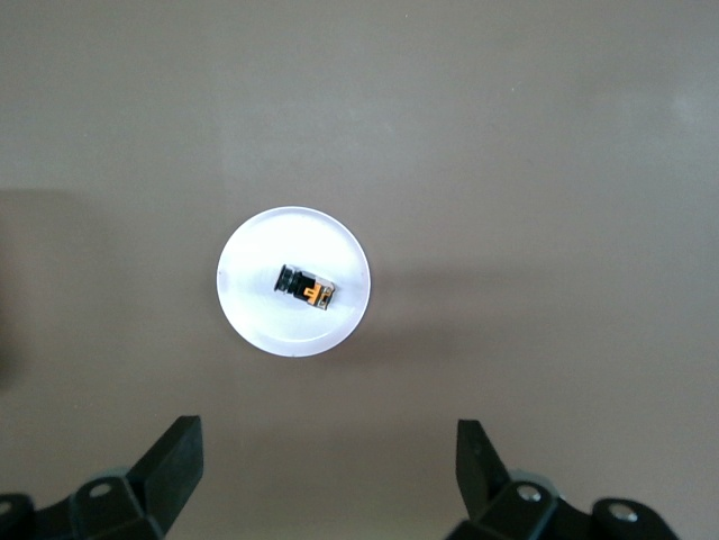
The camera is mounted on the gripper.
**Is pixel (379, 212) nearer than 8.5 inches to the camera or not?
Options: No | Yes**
No

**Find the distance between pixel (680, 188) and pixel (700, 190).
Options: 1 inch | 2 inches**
1 inch

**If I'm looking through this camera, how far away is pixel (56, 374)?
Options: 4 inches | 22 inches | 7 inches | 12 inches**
22 inches

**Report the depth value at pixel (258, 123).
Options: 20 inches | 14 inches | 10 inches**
20 inches

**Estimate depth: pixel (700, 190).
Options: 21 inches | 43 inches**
21 inches

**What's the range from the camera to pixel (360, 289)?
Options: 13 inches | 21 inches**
21 inches

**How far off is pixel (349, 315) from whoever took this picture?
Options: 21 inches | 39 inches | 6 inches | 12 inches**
21 inches

